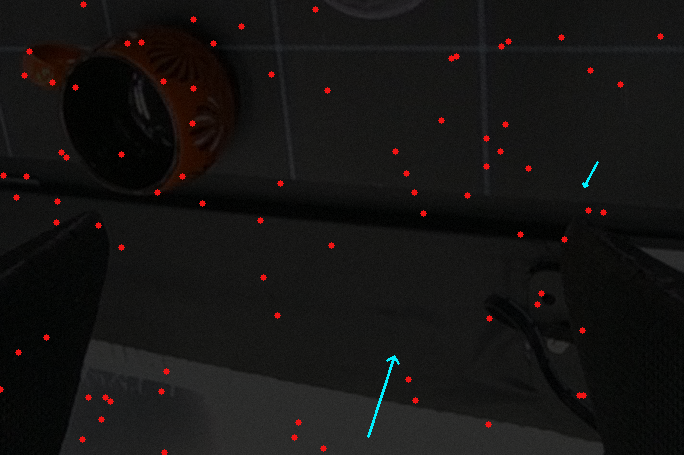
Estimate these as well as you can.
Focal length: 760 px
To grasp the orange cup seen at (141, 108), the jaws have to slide left.
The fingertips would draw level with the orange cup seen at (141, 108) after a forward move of 18.8 centimetres.
